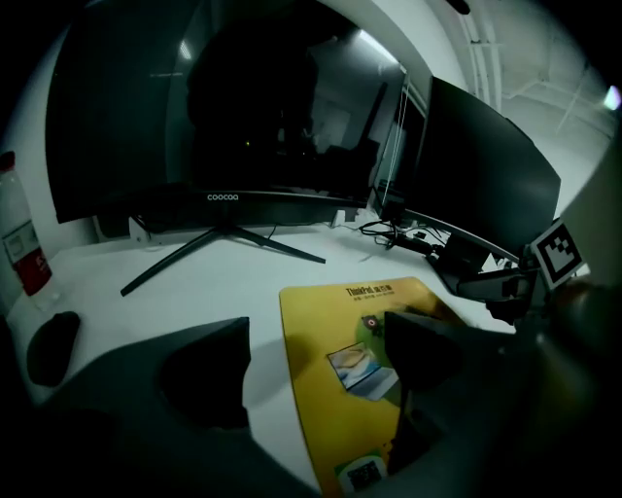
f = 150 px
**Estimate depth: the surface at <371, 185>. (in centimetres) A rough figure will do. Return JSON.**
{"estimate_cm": 32}

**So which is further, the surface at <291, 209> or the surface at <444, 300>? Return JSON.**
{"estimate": "surface at <291, 209>"}

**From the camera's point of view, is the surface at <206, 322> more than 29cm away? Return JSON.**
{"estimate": false}

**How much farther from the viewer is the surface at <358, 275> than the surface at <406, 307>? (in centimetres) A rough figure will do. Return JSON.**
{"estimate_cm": 6}

